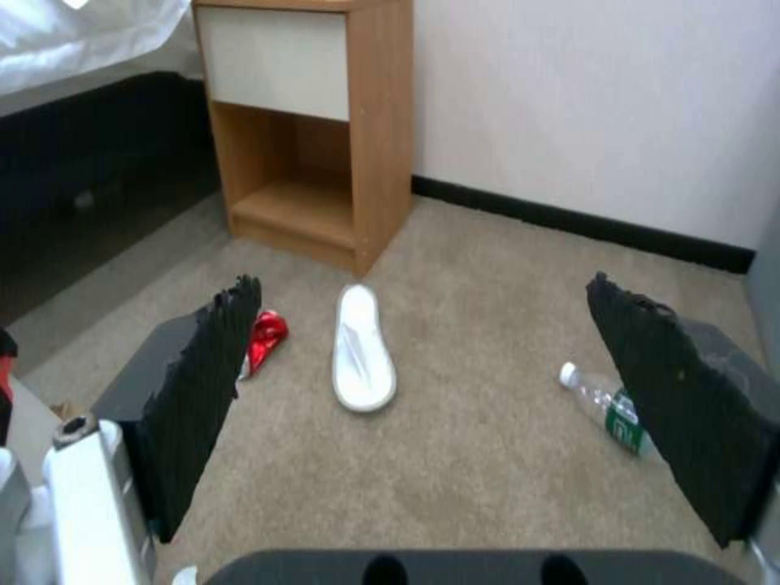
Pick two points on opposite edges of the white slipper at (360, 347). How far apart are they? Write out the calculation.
Real size ≈ 9.4 cm
Opposite edges: (333, 355), (383, 342)
Size in the image = √((383 - 333)² + (355 - 342)²) = 52 px
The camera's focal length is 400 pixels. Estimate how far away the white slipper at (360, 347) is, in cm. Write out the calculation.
Depth = focal length × real size / size in the image = 400 × 9.4 / 52 = 72.3 cm
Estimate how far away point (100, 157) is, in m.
0.81
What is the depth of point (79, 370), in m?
0.73
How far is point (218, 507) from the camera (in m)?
0.55
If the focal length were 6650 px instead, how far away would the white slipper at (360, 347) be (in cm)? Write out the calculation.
Depth = focal length × real size / size in the image = 6650 × 9.4 / 52 = 1202.1 cm
